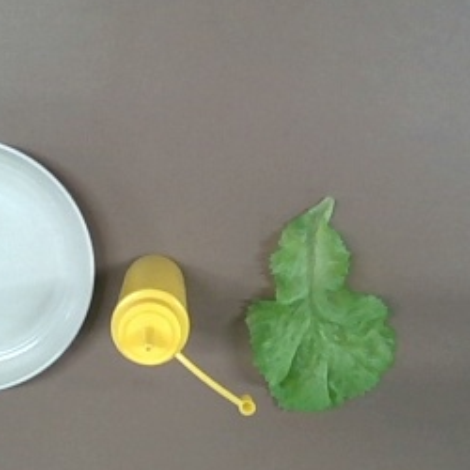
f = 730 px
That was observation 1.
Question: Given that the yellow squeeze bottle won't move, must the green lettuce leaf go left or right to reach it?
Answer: left

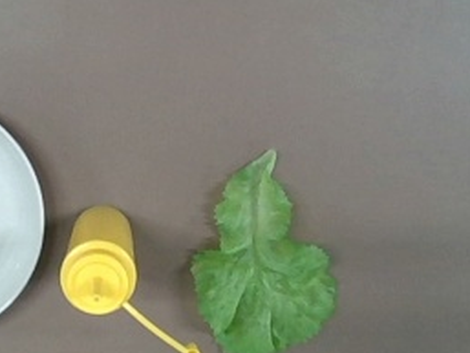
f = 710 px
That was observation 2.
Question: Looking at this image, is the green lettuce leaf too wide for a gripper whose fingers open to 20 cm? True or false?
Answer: False.

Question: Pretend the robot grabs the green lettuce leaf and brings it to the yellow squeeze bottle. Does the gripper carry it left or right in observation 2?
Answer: left

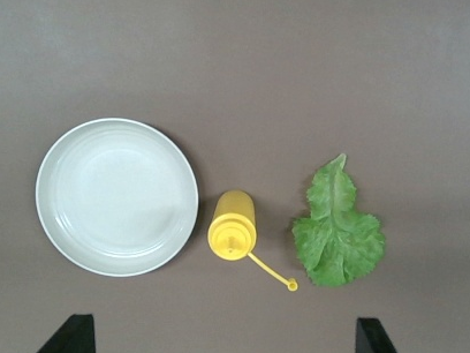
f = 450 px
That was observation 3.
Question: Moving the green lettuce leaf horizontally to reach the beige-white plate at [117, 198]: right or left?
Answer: left

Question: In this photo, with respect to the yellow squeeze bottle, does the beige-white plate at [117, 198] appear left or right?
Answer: left

